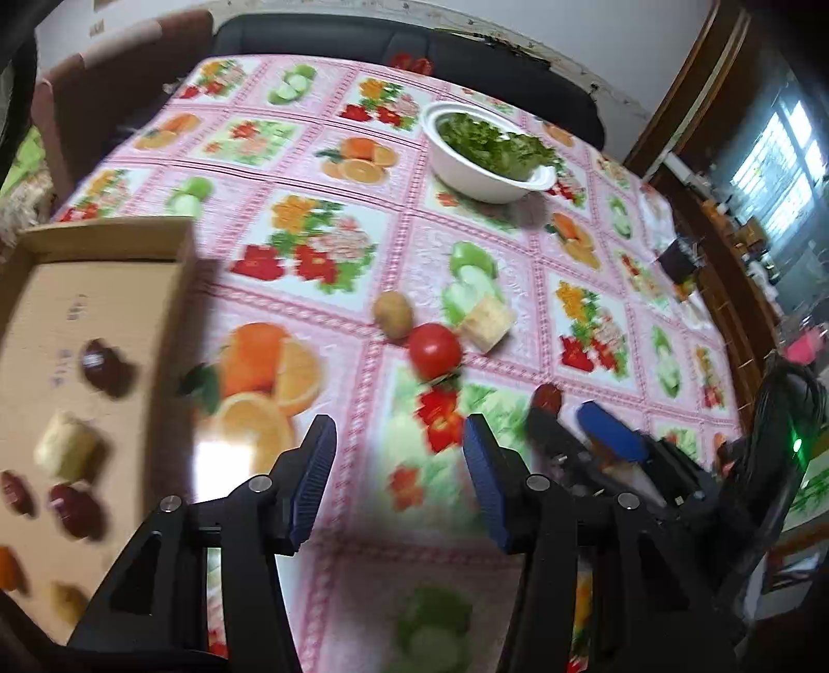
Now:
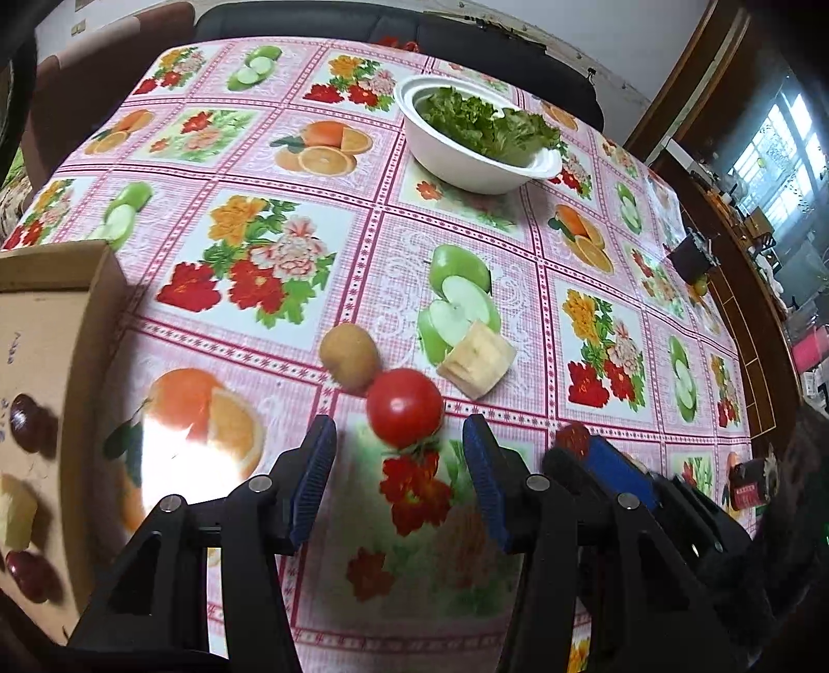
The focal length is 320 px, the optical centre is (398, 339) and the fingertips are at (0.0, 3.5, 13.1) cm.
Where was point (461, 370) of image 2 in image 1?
[476, 326]
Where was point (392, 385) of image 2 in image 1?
[426, 334]
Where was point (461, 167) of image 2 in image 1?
[473, 181]
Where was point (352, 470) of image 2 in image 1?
[394, 401]
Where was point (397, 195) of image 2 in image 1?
[422, 202]
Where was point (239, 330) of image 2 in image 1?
[304, 295]
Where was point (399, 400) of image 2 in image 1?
[431, 344]
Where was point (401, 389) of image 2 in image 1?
[433, 337]
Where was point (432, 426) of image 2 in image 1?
[456, 365]
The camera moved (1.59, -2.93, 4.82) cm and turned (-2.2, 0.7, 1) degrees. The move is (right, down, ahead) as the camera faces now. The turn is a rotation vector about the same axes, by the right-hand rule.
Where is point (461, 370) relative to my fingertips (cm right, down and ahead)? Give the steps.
Same point in image 1: (476, 326)
Lens distortion: small
Corrected for the turn = (476, 326) rotated by (2.2, -0.7, -1) degrees = (472, 312)
Disparity in y = 312 - 370 = -58 px
Pixels from centre = 312 - 339 = -27 px
Depth = (focal length * move down - pixels from centre * move ahead) / disparity = (320 * (-2.93) - (-27) * 4.82) / (-58) = (-937.6 - (-130.14)) / (-58) = -807.46 / (-58) = 13.9 cm
Right of the camera = (x - centre x) * depth / focal length = (461 - 398) * 13.9 / 320 = 2.7 cm
Down from the camera = (y - centre y) * depth / focal length = (370 - 339) * 13.9 / 320 = 1.3 cm
From the fingertips = (right, down, depth) - fingertips = (2.7, 1.3, 13.9) - (0.0, 3.5, 13.1) = (2.7, -2.2, 0.8) cm
Is that point where the fingertips would close? no
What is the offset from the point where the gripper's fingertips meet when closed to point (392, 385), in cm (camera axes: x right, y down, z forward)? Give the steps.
Same point in image 1: (426, 334)
Lens distortion: small
Corrected for the turn = (426, 334) rotated by (2.2, -0.7, -1) degrees = (422, 321)
Disparity in y = 321 - 385 = -64 px
Pixels from centre = 321 - 339 = -18 px
Depth = (focal length * move down - pixels from centre * move ahead) / disparity = (320 * (-2.93) - (-18) * 4.82) / (-64) = (-937.6 - (-86.76)) / (-64) = -850.84 / (-64) = 13.3 cm
Right of the camera = (x - centre x) * depth / focal length = (392 - 398) * 13.3 / 320 = -0.2 cm
Down from the camera = (y - centre y) * depth / focal length = (385 - 339) * 13.3 / 320 = 1.9 cm
From the fingertips = (right, down, depth) - fingertips = (-0.2, 1.9, 13.3) - (0.0, 3.5, 13.1) = (-0.2, -1.6, 0.2) cm
Is that point where the fingertips would close? maybe
